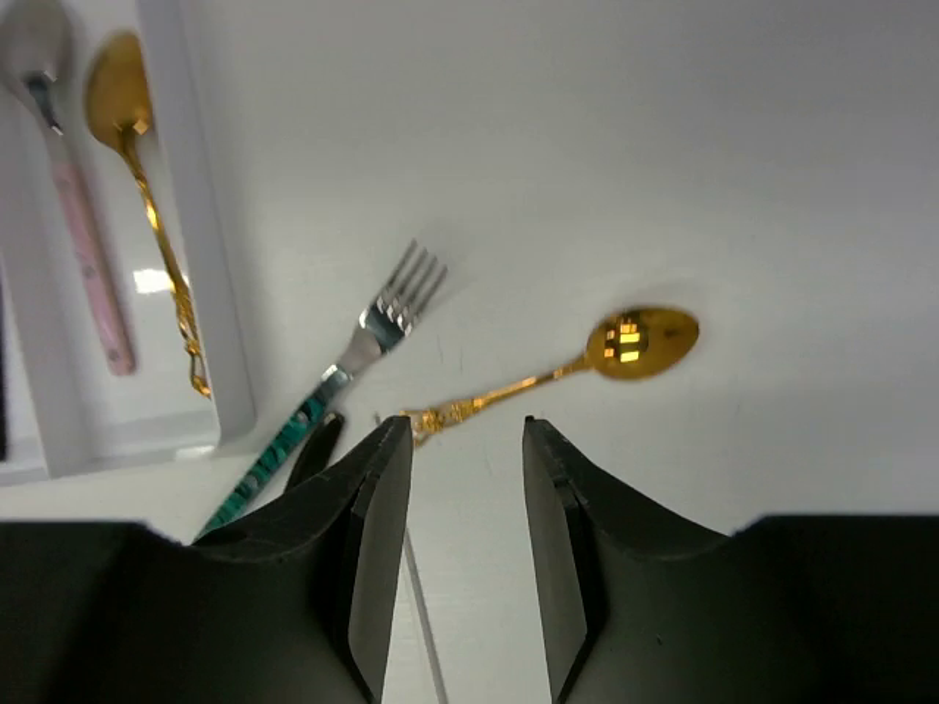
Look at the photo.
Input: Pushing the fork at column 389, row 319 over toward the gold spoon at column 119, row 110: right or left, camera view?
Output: Left
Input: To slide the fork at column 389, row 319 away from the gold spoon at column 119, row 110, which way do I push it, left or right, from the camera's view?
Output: Right
